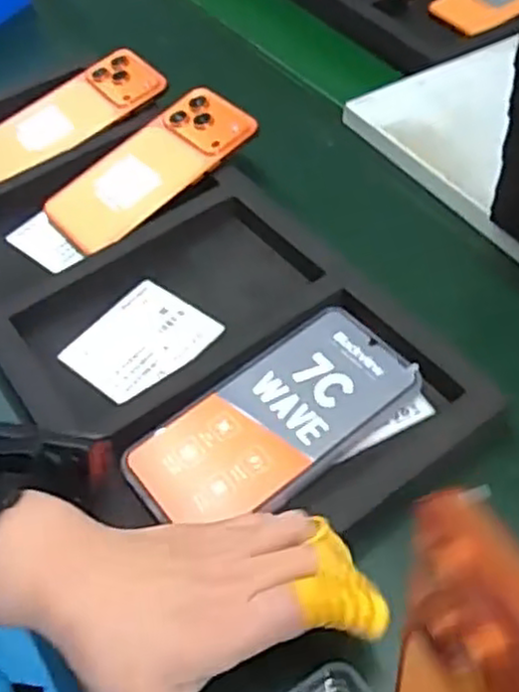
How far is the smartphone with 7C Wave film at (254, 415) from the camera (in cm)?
40.5
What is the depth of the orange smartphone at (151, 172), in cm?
54.5
